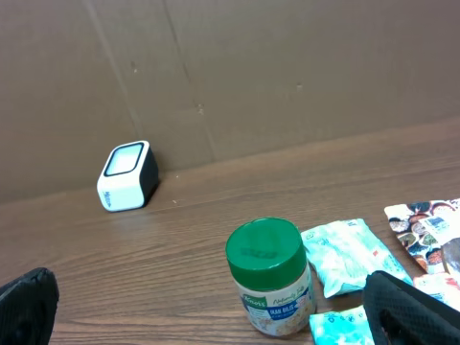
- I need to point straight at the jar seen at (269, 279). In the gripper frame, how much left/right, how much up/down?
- 4.0 centimeters to the right; 10.4 centimeters down
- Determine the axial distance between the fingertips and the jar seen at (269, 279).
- 11.2 centimeters
